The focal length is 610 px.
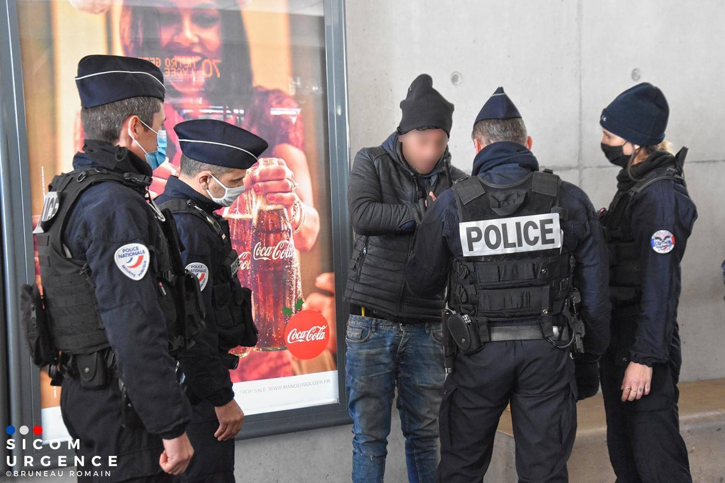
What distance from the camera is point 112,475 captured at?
5.44 ft

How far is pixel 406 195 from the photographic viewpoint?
2801mm

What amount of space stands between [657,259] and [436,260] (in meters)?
0.95

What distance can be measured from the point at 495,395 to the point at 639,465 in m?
0.81

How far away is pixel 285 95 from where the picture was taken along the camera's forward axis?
3.16 metres

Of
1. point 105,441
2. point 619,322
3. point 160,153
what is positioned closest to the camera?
point 105,441

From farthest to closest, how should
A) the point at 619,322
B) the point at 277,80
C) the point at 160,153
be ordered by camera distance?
1. the point at 277,80
2. the point at 619,322
3. the point at 160,153

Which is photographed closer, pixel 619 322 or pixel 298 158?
pixel 619 322

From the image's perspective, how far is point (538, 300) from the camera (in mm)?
2180

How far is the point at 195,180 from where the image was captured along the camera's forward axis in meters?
2.19

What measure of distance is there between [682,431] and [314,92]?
275cm

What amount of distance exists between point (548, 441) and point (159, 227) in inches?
60.7

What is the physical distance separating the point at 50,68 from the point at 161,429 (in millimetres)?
1920

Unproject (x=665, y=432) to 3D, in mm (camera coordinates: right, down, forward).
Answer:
(1242, 784, 2510)

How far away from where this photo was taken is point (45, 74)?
9.00 ft

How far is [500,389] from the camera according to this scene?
2.23 m

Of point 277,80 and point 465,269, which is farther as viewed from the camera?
point 277,80

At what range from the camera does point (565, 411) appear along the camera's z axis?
87.9 inches

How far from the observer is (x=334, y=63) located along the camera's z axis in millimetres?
3176

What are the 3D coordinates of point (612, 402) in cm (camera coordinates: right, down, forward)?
(110, 71, 271)

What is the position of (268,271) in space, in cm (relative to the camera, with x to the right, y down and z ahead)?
(-49, 15, 319)

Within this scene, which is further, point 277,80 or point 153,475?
point 277,80

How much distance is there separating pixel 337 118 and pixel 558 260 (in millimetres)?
1492
